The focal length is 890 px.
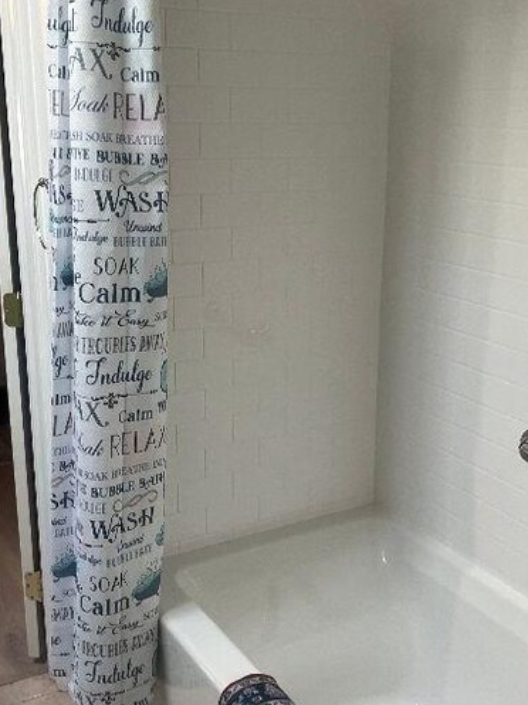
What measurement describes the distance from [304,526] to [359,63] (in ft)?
4.00

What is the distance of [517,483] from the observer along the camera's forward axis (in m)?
2.06

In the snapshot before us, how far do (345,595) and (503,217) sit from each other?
3.42 ft

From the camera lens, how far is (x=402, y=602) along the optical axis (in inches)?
91.0

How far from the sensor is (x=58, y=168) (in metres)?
1.92

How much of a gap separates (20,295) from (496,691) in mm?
1499

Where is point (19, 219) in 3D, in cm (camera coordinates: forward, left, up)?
(223, 61, 33)

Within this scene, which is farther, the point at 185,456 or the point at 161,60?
the point at 185,456

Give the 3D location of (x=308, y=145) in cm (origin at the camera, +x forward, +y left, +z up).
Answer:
(222, -11, 51)

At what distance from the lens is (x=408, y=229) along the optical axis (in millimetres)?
2298

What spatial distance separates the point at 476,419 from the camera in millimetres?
2164

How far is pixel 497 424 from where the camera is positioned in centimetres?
210

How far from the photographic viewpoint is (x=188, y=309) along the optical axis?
2.16m

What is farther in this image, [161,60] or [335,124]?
[335,124]

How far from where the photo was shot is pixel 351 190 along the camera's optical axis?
2.31m

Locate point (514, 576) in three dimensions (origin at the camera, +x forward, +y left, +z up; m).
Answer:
(2.09, -0.59, -0.53)

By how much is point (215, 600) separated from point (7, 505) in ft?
5.19

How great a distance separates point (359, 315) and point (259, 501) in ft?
1.86

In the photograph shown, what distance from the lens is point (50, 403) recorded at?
217cm

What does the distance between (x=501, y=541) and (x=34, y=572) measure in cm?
127
